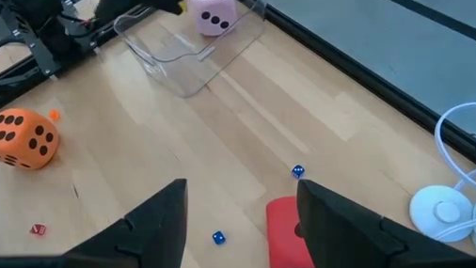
How should I move, left or right, to get my gripper in line with the red die near (291, 260)?
I'm going with right.
What left-right shift would put the TCP in line with the small blue die near (217, 236)?
1.1 centimeters to the left to line up with the small blue die near (217, 236).
wrist view, fingers at the small blue die near (217, 236), up or down?
Camera frame says down.
How much more must the gripper move forward for its fingers to be level with the small blue die near (217, 236)?
Around 24.9 centimeters to go.
